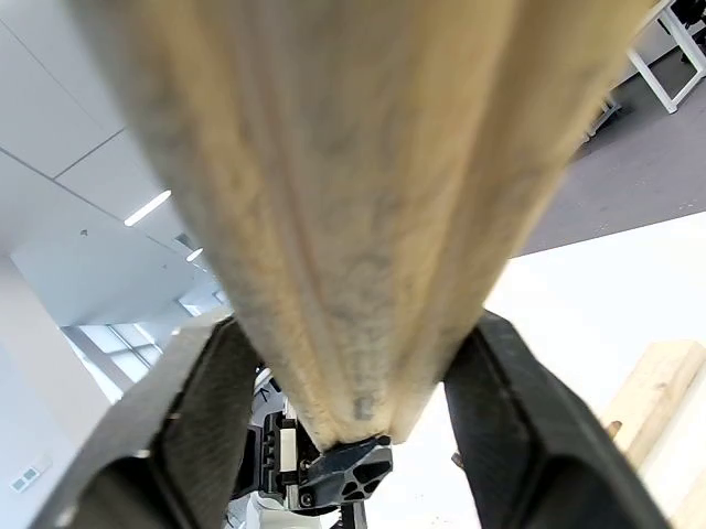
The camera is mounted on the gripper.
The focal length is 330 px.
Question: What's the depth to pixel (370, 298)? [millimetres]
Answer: Its depth is about 57 millimetres.

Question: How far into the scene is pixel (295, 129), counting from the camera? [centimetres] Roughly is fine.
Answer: Pixel (295, 129) sits about 4 centimetres away.

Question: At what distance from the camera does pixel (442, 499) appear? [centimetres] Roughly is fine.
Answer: Approximately 37 centimetres.

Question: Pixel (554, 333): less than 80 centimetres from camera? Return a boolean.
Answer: True

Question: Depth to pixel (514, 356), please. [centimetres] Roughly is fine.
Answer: Looks like 6 centimetres.

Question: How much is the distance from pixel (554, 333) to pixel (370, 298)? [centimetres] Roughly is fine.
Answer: Around 48 centimetres, point to point.

